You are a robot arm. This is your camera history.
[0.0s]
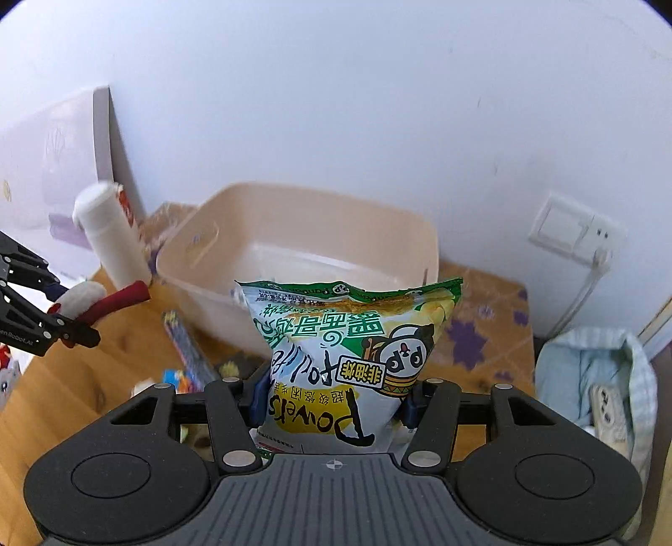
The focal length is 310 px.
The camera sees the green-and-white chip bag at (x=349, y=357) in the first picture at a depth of 97 mm.
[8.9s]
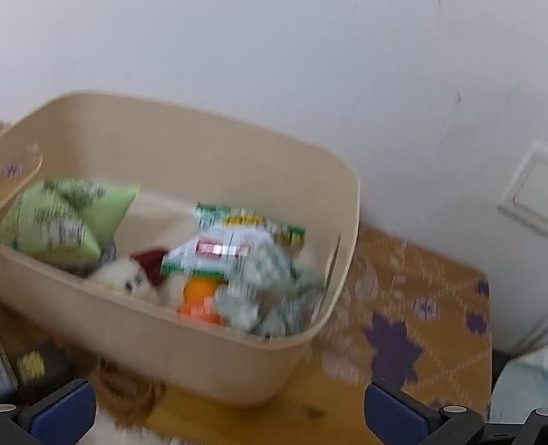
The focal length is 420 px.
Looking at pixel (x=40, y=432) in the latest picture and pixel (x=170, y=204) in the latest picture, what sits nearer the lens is pixel (x=40, y=432) in the latest picture.
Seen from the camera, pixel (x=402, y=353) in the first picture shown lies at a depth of 96 mm.
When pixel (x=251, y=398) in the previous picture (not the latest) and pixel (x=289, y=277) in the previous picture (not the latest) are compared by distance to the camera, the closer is pixel (x=251, y=398) in the previous picture (not the latest).
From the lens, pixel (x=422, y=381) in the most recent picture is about 339 mm away.
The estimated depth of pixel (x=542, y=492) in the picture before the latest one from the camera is 39 mm.
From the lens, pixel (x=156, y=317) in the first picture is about 370 mm away.
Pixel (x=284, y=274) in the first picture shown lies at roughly 429 mm from the camera.
